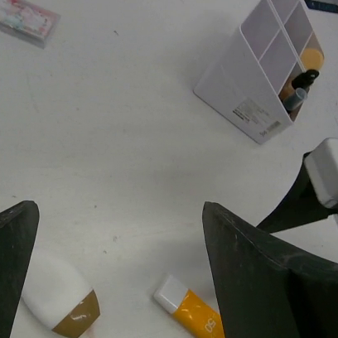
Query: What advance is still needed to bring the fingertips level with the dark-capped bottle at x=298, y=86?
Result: about 12.5 inches
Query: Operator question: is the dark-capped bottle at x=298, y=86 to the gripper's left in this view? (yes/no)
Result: no
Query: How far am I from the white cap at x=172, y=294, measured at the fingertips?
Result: about 9.9 inches
